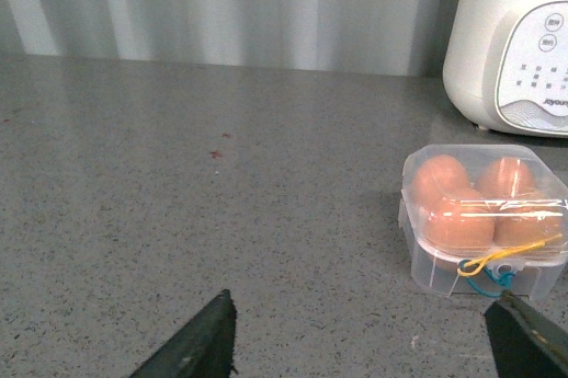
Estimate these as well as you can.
answer left or right: which way must the egg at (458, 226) move to be horizontally centred in the image? left
Is the egg too wide to fit between gripper fingers that open to 7 cm? True or false? False.
Should the box at (476, 201) go left or right if it is to be horizontally centred in this photo? left
